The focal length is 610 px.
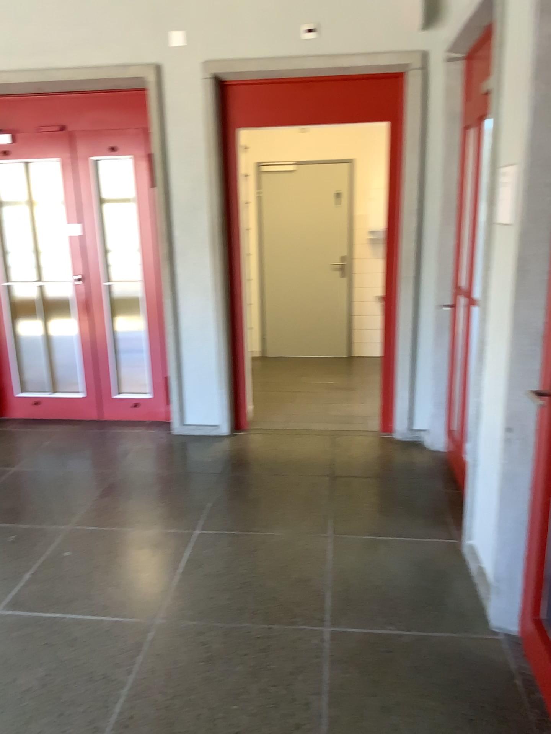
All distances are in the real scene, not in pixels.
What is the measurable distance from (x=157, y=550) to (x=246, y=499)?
2.16 feet

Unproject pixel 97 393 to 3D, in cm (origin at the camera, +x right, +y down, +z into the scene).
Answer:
(-136, 26, 468)

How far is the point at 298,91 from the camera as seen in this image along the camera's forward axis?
3.88m

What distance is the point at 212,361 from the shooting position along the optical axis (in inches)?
168

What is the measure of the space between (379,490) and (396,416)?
912 mm

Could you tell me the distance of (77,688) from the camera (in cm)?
208

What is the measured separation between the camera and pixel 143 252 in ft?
14.2

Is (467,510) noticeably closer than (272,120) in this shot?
Yes

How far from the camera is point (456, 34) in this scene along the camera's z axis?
9.99 feet

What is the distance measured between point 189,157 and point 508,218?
2489 mm

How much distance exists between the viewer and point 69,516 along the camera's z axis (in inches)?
127

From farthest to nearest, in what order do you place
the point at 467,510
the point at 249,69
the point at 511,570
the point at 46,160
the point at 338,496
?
the point at 46,160, the point at 249,69, the point at 338,496, the point at 467,510, the point at 511,570

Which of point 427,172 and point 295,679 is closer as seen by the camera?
point 295,679

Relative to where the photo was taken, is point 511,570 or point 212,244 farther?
point 212,244

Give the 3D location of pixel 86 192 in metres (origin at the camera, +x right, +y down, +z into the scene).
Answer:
(-1.34, -1.19, 4.32)

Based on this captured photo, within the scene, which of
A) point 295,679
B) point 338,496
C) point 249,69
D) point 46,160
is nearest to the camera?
point 295,679

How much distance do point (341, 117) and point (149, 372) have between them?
88.4 inches

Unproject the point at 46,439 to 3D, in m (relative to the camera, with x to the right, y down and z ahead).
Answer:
(-1.64, 0.57, 4.38)

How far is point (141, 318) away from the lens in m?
4.52

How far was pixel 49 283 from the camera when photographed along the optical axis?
4520mm

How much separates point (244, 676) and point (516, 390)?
1.36m

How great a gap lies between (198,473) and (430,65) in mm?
2831

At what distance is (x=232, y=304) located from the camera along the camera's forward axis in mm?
4215
